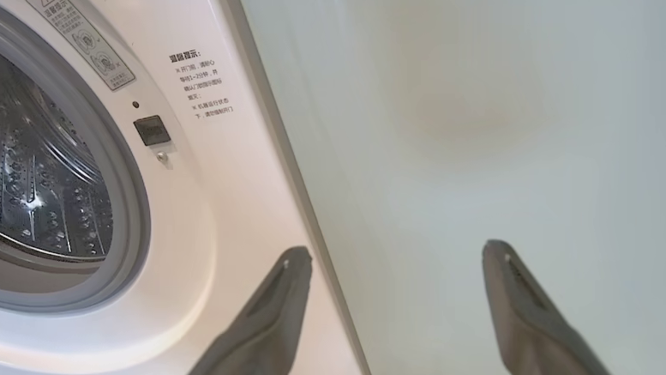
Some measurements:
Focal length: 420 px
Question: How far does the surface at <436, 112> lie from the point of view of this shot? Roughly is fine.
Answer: Roughly 30 cm.

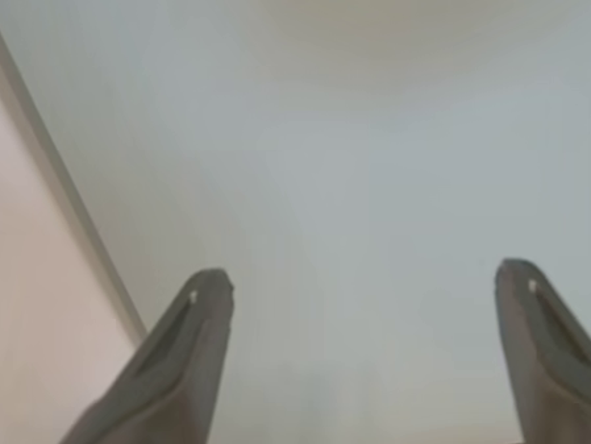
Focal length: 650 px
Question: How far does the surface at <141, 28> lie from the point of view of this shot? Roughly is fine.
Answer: Roughly 25 cm.

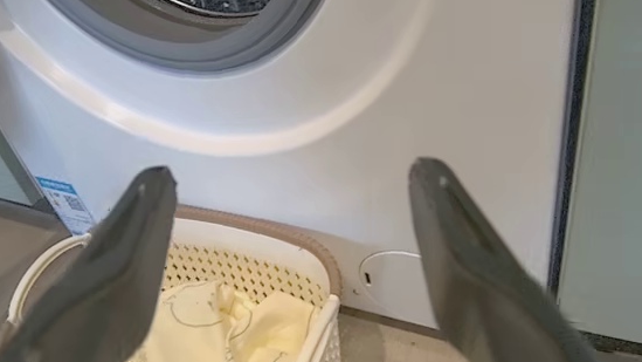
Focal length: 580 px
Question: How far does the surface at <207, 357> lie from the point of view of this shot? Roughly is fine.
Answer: Roughly 50 cm.

